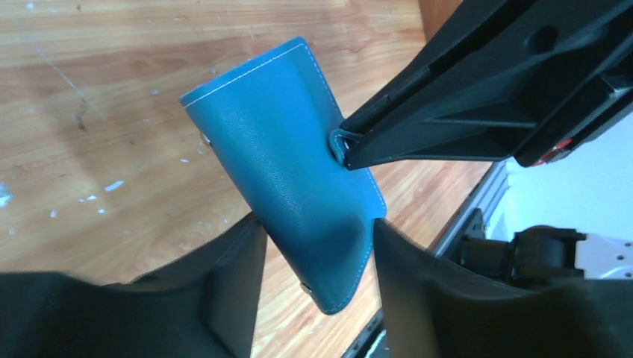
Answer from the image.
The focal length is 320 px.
**In terms of distance to the camera, which is greater: the surface at column 532, row 112 or the surface at column 256, row 54?**
surface at column 256, row 54

**What's the distance from my viewpoint to the surface at column 27, row 235? Answer in cm.**
13.6

**How far is the surface at column 220, row 265 from where the picture was taken? Answer in cm.**
8.8

**What's the distance to the surface at column 208, row 48 from the camera position? Answer in cm.**
19.6

**Need depth of the surface at column 257, row 47 from the camera. Answer in cm.**
22.1

**I need to know: is the surface at column 437, row 290 over 5 cm from the camera?**
Yes.

